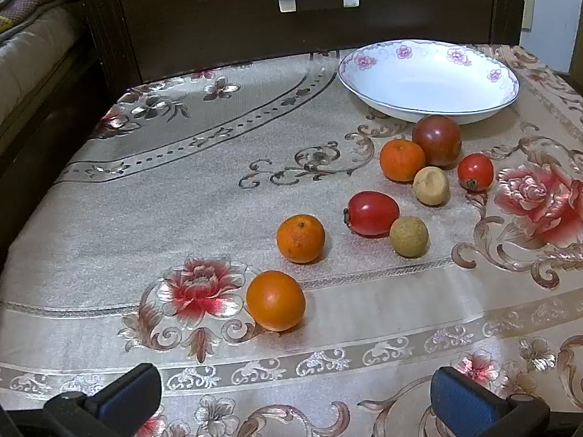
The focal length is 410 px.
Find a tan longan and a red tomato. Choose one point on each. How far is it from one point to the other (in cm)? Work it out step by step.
Tan longan: at (408, 235), depth ≈ 25.3 cm
Red tomato: at (372, 214), depth ≈ 26.4 cm
Difference across the image ≈ 2.6 cm
Depth difference = 26.4 − 25.3 = 1.1 cm
Straight-line distance = √(difference across the image² + depth difference²) = √(2.6² + 1.1²) = 2.8 cm
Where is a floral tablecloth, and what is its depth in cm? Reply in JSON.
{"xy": [192, 197], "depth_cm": 32.0}
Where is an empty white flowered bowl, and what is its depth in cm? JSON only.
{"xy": [427, 79], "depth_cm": 40.4}
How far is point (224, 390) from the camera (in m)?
0.215
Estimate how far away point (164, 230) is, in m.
0.298
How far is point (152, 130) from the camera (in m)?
0.398
